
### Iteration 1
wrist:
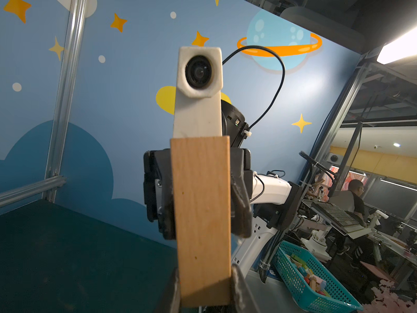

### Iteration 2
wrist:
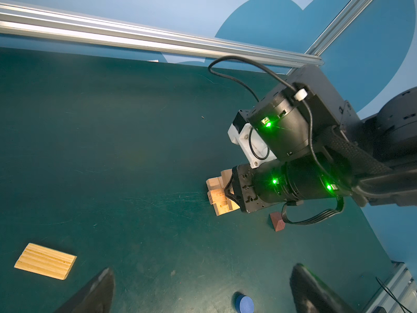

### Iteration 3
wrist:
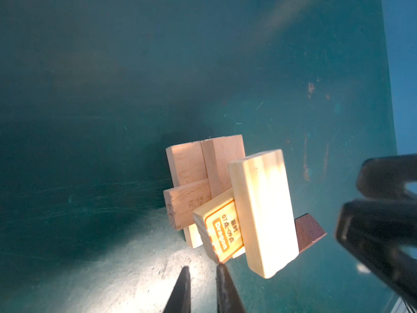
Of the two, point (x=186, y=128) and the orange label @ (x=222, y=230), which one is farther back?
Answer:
point (x=186, y=128)
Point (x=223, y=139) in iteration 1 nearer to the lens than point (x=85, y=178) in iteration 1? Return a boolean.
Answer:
true
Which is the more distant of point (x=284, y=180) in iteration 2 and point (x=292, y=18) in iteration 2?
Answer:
point (x=292, y=18) in iteration 2
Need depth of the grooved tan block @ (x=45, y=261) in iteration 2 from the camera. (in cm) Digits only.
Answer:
21.6
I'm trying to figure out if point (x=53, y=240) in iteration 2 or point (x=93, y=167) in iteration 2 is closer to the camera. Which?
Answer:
point (x=53, y=240) in iteration 2
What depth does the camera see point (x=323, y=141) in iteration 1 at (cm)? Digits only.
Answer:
70.6
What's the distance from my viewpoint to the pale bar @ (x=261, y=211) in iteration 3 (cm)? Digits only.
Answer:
8.8
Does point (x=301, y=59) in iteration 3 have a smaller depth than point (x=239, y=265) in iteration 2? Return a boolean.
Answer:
true
